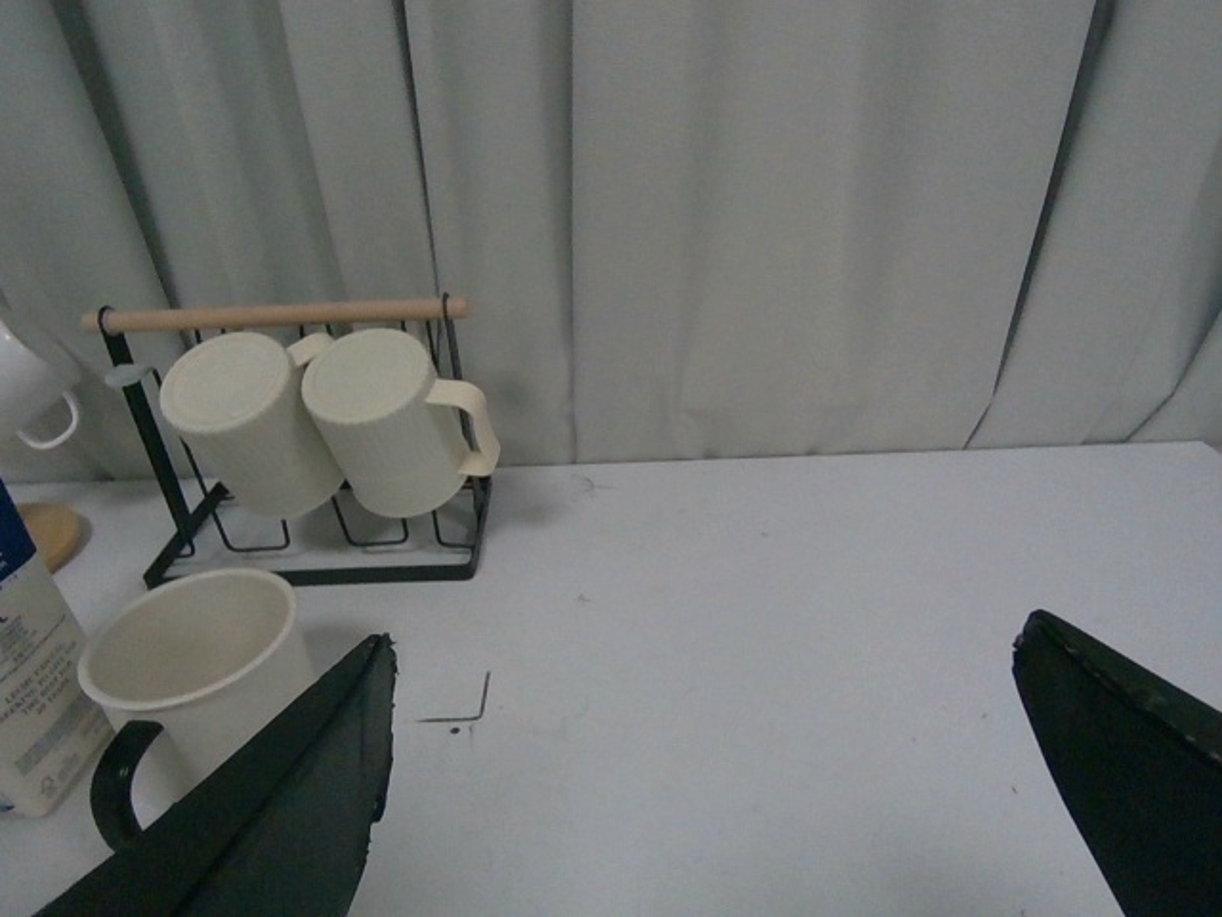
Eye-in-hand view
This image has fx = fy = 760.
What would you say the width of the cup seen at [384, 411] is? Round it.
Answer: About 9 cm, judging by the image.
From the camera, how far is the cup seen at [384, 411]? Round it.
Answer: Approximately 42 cm.
